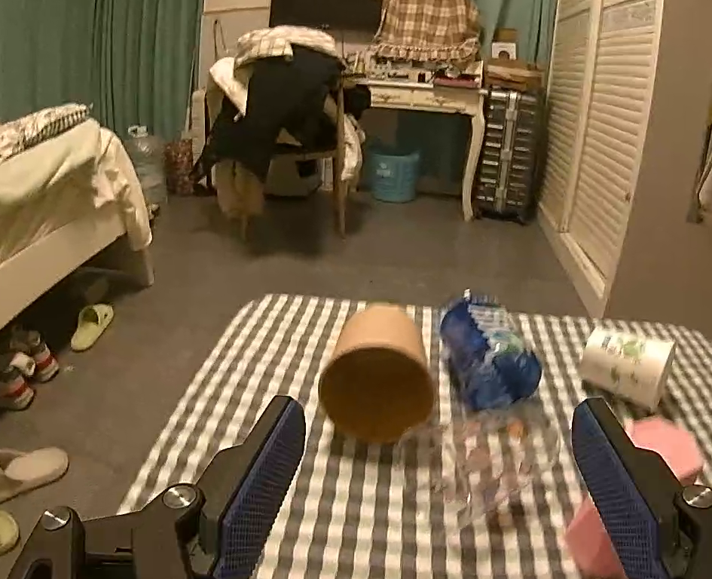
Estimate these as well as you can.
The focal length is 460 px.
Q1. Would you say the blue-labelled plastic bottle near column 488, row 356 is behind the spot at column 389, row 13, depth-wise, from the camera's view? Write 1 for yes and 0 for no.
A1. 0

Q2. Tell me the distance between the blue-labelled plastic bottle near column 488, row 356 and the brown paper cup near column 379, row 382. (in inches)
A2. 3.8in

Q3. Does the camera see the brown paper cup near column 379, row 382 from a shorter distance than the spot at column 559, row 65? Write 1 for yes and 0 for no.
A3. 1

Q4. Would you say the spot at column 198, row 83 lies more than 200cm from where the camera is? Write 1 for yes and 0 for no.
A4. 1

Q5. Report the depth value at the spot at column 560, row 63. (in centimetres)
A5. 211.9cm

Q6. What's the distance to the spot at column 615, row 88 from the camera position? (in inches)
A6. 56.1in

